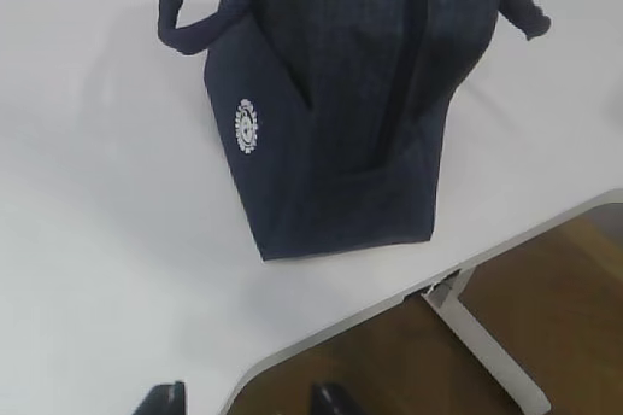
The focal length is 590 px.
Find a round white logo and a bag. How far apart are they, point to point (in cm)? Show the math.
Round white logo: at (246, 121), depth ~ 37.9 cm
Bag: at (329, 91), depth ~ 29.0 cm
Offset in the image plane ~ 4.0 cm
Depth offset = 37.9 - 29.0 = 8.9 cm
Distance = sqrt(offset in the image plane**2 + depth offset**2) = sqrt(4.0**2 + 8.9**2) = 9.8 cm
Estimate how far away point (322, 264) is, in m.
0.393
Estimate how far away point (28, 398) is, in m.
0.334
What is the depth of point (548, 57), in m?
0.541
